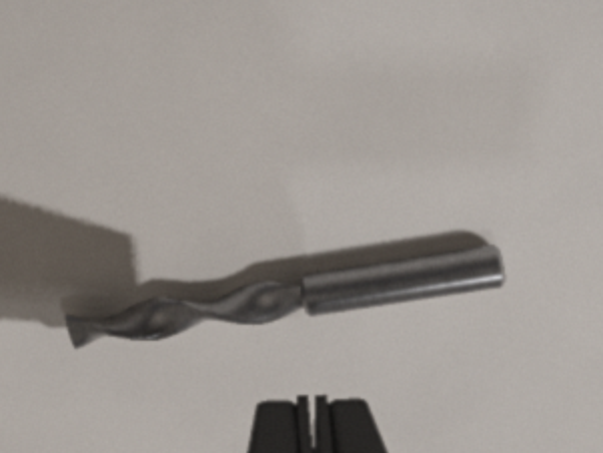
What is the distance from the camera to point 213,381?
0.543 feet

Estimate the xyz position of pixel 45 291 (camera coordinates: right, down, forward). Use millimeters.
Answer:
(-40, 10, 152)

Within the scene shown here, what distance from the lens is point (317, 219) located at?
5.74 inches

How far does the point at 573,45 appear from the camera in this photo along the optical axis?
13.0cm

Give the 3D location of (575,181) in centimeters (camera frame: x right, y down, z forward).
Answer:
(4.0, -0.7, 14.4)

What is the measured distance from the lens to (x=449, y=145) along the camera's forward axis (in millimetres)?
139

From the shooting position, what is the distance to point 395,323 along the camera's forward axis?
0.522 feet

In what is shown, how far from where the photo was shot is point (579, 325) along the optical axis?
161 millimetres

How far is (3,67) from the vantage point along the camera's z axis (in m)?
0.13

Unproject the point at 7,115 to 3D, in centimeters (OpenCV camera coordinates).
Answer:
(-4.0, -1.5, 13.3)

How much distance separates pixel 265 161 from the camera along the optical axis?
0.456 feet

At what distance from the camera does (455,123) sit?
0.14m
